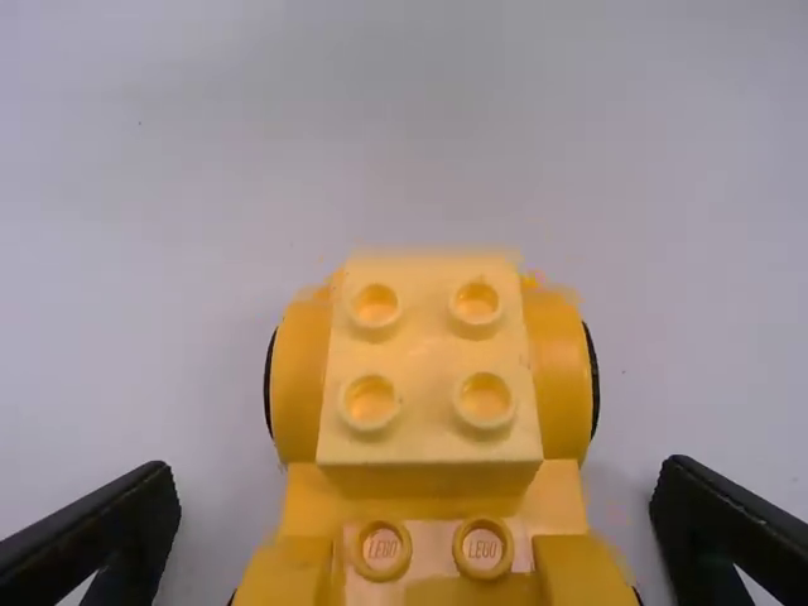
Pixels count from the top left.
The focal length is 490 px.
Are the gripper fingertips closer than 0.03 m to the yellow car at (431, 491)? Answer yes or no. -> Yes.
